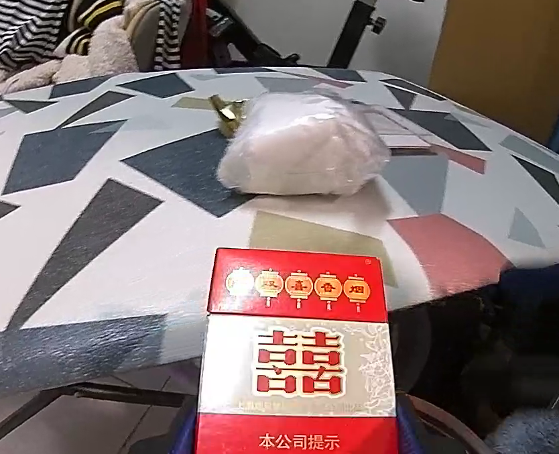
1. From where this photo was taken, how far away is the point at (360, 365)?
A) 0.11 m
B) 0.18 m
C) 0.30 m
A) 0.11 m
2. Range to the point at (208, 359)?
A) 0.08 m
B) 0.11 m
B) 0.11 m
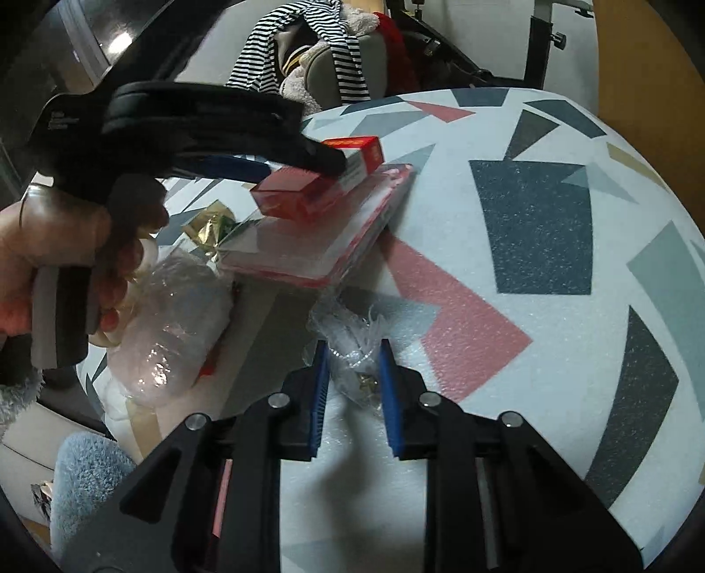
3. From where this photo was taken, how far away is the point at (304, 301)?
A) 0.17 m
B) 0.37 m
A) 0.17 m
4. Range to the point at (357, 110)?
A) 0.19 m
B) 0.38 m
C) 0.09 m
B) 0.38 m
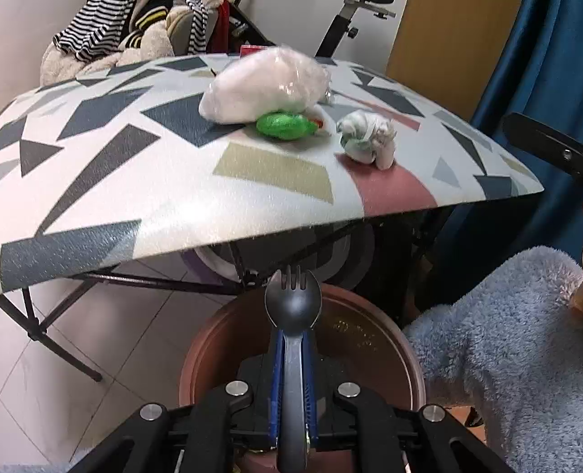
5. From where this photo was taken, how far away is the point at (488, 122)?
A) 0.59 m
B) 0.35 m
A) 0.59 m
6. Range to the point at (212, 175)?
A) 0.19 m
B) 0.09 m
A) 0.19 m
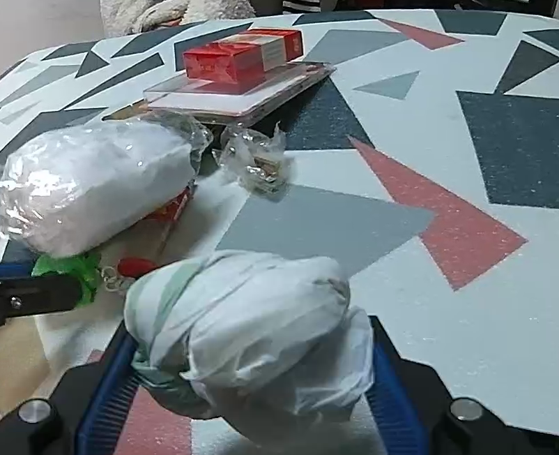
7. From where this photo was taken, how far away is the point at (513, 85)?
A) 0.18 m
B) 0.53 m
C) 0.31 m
C) 0.31 m
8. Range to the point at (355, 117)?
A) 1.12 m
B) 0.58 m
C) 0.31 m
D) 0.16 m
C) 0.31 m
